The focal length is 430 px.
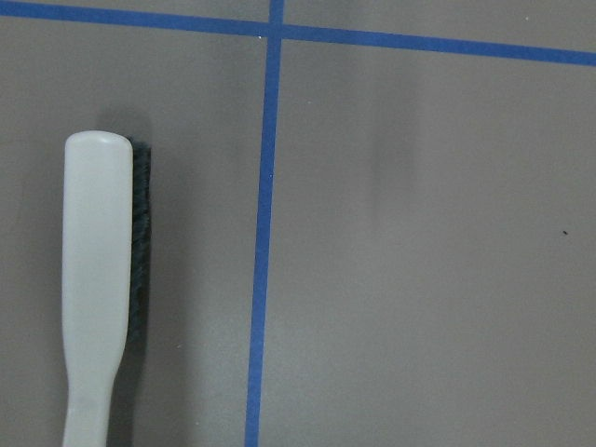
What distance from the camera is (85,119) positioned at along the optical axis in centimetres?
30.1

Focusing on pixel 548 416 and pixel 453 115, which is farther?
pixel 548 416

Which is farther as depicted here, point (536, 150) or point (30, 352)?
point (536, 150)

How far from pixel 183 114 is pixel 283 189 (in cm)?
8.8

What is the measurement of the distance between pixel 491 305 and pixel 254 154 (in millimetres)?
215

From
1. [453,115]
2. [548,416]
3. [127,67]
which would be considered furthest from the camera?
[548,416]

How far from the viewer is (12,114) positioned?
11.68 inches

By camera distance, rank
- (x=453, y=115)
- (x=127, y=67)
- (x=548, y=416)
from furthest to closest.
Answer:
(x=548, y=416) → (x=453, y=115) → (x=127, y=67)

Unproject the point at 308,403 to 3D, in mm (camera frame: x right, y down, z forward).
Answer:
(7, 138, 327)

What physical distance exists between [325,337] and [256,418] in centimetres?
8.0

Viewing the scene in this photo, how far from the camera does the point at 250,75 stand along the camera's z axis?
30.8 centimetres

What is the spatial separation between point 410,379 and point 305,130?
20.5 cm

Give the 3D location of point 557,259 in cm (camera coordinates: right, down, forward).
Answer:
(20.1, 2.9, 33.5)

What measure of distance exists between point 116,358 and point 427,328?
22.1 centimetres

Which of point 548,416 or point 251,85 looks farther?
point 548,416

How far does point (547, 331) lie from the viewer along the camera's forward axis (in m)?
0.339

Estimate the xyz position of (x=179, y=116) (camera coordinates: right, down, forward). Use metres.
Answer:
(-0.085, -0.075, 0.306)

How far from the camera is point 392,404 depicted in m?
0.332

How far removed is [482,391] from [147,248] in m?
0.279

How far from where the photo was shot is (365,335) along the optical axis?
0.327m

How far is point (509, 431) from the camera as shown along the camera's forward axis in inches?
13.45

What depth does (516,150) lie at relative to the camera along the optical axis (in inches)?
12.87

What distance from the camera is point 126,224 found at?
0.847ft
